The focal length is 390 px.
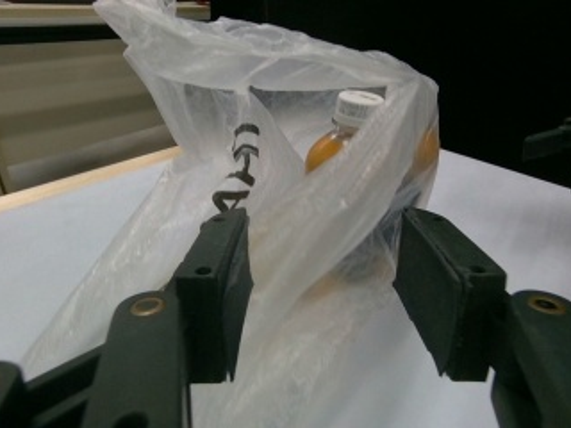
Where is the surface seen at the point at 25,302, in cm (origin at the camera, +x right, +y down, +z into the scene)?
(-20.2, 6.9, 30.0)

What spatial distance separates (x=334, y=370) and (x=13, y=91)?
1.495m

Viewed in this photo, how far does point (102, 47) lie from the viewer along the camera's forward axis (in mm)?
1467

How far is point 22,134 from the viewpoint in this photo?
137.2 centimetres

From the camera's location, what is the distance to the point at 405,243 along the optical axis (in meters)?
0.098

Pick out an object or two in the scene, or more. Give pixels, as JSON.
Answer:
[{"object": "white-capped bottle", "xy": [341, 129]}, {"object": "bag", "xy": [302, 134]}]

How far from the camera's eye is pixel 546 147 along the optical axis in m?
0.388

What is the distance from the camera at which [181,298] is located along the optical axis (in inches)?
2.90

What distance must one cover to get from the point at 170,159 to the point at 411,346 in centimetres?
40.1

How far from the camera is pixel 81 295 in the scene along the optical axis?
0.997ft

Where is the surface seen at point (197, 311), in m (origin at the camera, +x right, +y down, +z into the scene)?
(-0.017, 0.019, 0.074)

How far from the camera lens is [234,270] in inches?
3.40

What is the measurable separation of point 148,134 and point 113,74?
399 mm

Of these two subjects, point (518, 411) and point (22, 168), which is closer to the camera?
point (518, 411)

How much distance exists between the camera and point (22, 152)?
1399 mm

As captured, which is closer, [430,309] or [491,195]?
[430,309]

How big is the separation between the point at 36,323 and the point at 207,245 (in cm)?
26.8

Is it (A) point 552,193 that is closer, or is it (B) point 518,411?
(B) point 518,411
